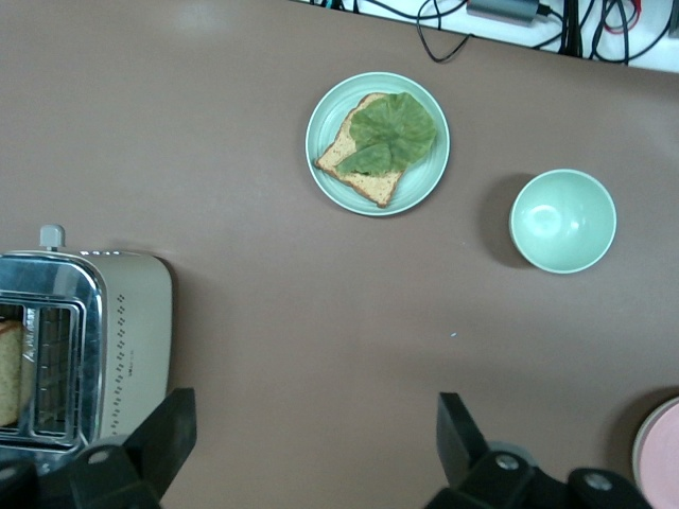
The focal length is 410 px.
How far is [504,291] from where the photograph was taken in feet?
1.924

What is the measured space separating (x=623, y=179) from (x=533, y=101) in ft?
0.555

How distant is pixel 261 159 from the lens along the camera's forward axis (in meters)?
0.599

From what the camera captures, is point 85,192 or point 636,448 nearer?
point 636,448

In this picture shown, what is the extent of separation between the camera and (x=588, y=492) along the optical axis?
91mm

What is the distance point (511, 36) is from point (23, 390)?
0.764 meters

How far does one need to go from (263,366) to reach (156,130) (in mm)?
383

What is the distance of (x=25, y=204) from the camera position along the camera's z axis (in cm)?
61.5

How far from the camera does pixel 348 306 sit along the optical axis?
59.7 cm

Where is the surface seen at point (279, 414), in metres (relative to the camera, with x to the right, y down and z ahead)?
(-0.093, 0.228, 0.603)

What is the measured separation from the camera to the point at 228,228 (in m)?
0.603

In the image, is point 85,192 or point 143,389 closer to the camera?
point 143,389

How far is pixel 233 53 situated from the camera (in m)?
0.599

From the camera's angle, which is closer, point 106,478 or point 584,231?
point 106,478

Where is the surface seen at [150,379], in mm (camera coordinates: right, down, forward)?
(-255, 159, 540)

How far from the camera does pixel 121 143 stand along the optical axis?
608mm

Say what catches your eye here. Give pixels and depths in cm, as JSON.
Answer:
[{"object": "mint-green bowl", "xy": [562, 222], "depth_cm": 56.8}]

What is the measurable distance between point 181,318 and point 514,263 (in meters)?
0.490
